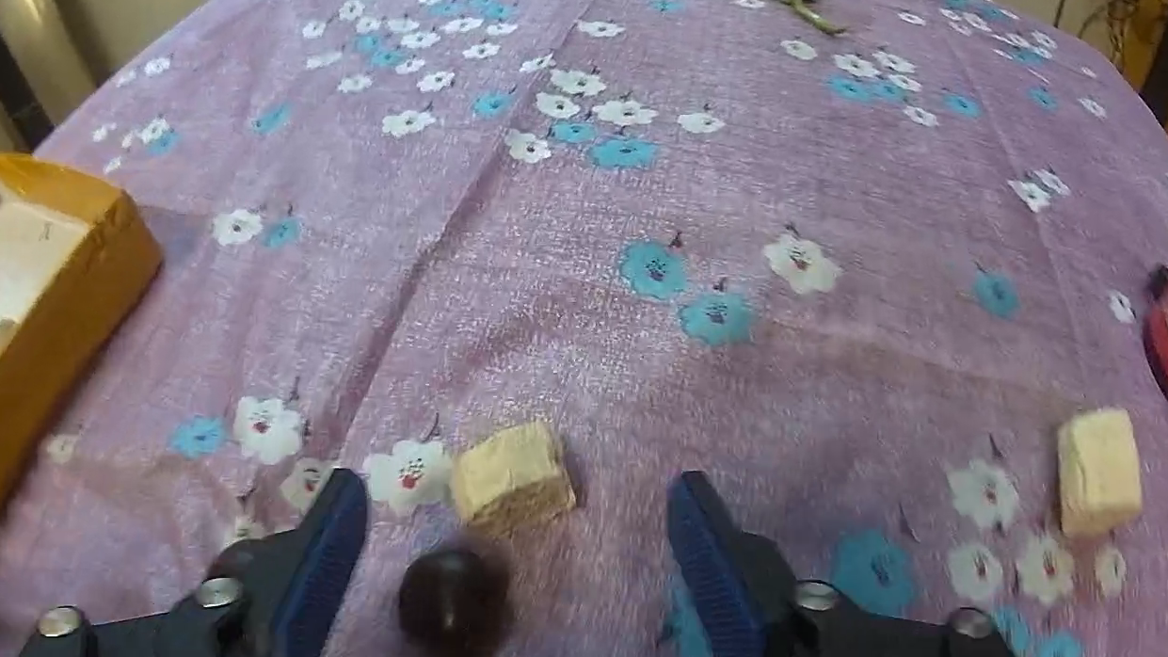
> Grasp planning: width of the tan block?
Roughly 26mm
